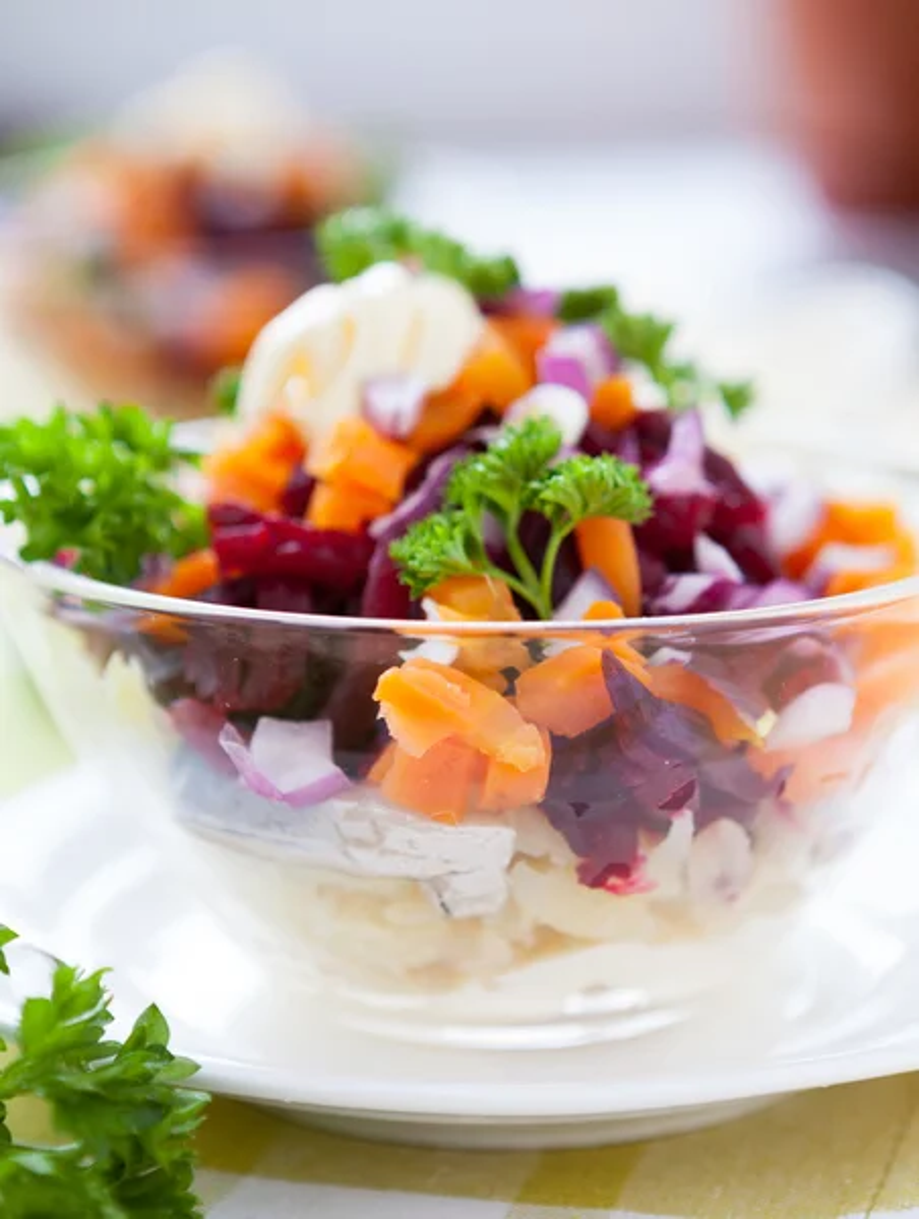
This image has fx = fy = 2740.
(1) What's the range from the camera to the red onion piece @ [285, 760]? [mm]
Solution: Approx. 318 millimeters.
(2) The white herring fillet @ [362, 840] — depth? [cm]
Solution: Approx. 31.6 centimeters.
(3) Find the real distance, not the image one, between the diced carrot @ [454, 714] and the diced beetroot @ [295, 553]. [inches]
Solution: Approx. 1.7 inches.
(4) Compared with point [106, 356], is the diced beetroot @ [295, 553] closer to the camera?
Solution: Yep.
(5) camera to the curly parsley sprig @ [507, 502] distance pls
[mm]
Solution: Approx. 330 millimeters.
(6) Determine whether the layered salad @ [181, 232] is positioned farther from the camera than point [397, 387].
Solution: Yep.
